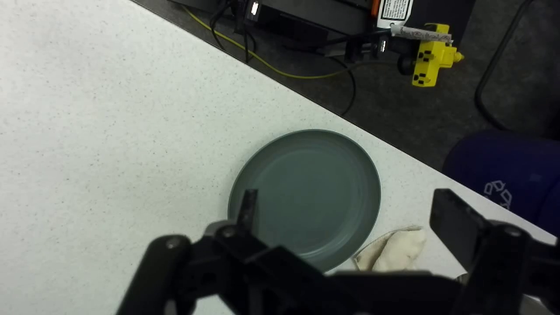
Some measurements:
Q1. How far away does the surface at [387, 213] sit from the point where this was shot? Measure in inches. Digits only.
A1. 23.0

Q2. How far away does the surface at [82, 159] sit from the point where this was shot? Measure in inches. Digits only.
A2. 17.3

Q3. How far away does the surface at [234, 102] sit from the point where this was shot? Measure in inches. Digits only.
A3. 18.4

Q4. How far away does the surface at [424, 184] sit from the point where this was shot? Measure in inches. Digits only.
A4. 23.1

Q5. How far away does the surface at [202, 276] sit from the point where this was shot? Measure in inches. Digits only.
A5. 4.4

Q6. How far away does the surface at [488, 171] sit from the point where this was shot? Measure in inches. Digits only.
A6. 53.4

